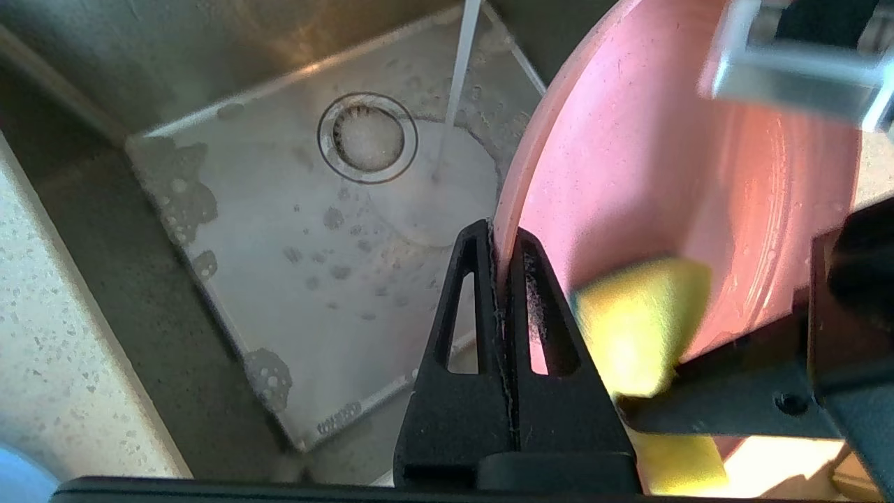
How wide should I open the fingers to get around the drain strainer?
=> ~117 mm.
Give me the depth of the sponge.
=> ~180 mm.
